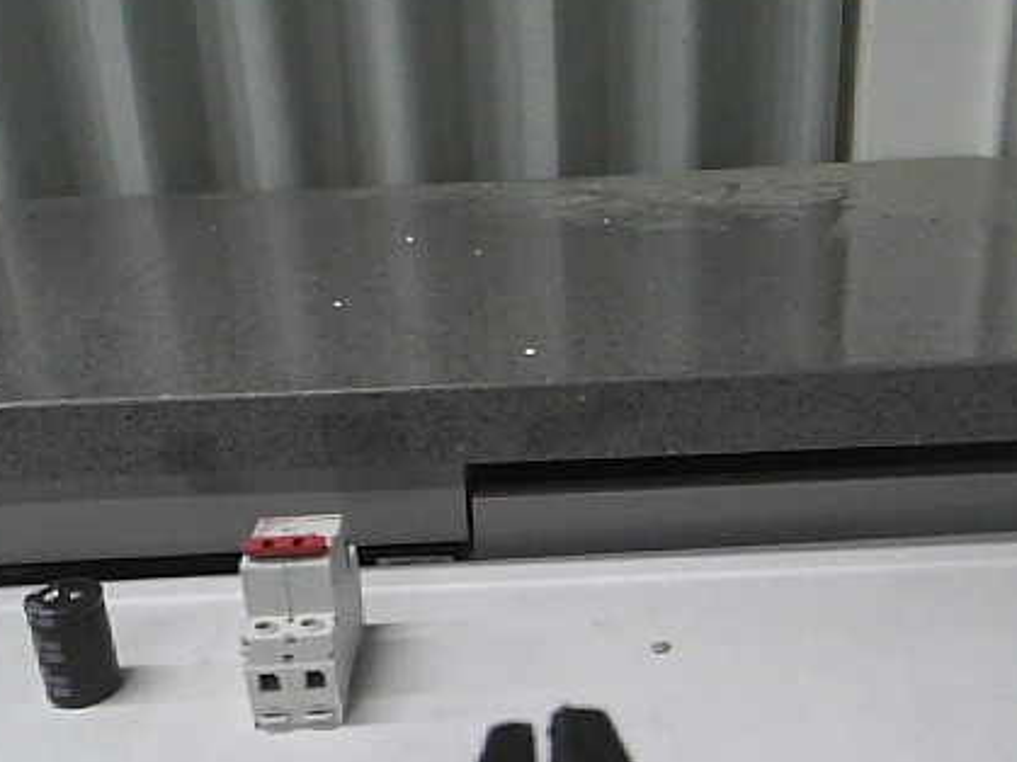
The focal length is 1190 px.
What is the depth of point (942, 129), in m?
1.098
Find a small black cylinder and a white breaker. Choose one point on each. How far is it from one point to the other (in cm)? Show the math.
Small black cylinder: at (69, 624), depth ≈ 47.6 cm
White breaker: at (294, 569), depth ≈ 45.5 cm
Difference in the image plane ≈ 9.6 cm
Depth difference = 47.6 − 45.5 = 2.1 cm
Distance = √(difference in the image plane² + depth difference²) = √(9.6² + 2.1²) = 9.8 cm
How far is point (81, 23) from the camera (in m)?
1.040
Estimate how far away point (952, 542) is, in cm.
59.2
